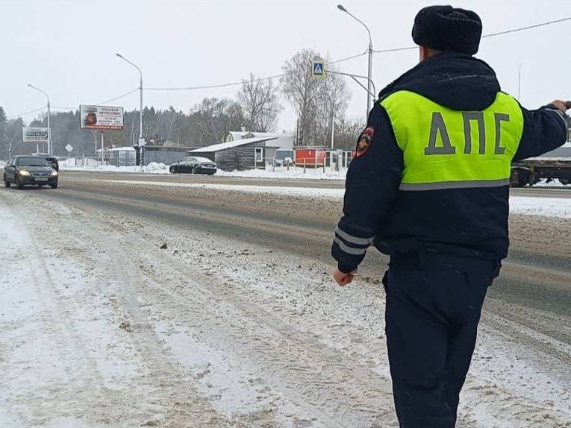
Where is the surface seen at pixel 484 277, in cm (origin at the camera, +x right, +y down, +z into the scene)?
(79, 25, 225)

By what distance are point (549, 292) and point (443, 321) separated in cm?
515

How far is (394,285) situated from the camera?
7.47 ft

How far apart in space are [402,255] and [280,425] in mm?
1644

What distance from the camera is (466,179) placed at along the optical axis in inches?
86.0

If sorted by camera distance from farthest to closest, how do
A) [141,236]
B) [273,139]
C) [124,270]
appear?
1. [273,139]
2. [141,236]
3. [124,270]

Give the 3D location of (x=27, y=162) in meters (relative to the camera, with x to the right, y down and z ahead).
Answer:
(-11.00, -2.18, 24.80)

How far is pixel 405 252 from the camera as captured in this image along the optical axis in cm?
221

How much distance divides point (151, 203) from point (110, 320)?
12868 mm

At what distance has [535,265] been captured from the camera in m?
8.35

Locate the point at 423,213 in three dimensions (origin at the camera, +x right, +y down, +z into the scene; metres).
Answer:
(0.52, 0.00, 2.17)

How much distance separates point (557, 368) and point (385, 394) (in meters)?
1.42

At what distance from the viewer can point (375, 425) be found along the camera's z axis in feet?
11.0

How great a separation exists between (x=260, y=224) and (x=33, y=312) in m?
7.52

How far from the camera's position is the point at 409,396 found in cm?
223

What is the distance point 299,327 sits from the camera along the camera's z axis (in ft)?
17.3

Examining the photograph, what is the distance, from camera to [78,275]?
741cm

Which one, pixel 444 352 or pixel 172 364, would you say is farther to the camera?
pixel 172 364

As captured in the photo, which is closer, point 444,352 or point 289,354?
point 444,352

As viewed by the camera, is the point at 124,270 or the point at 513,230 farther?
the point at 513,230

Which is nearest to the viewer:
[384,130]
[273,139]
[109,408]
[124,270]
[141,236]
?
[384,130]

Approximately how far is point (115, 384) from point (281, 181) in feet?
92.5

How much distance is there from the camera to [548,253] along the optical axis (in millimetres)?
9313
